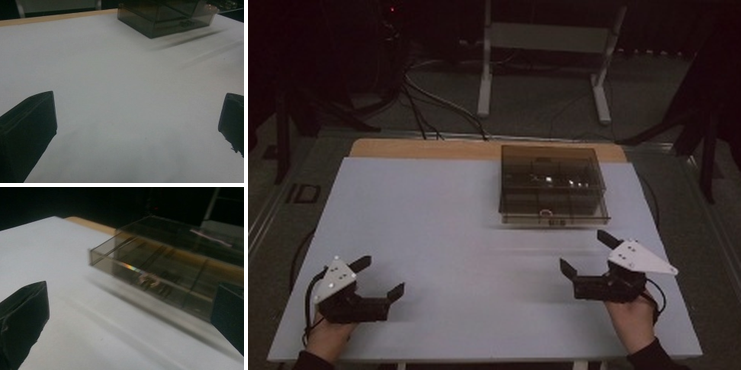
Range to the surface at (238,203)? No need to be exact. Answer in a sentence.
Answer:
The surface at (238,203) sits 140 cm from the camera.
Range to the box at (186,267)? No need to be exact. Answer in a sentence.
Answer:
The box at (186,267) sits 25 cm from the camera.
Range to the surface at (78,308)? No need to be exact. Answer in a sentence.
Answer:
The surface at (78,308) sits 27 cm from the camera.
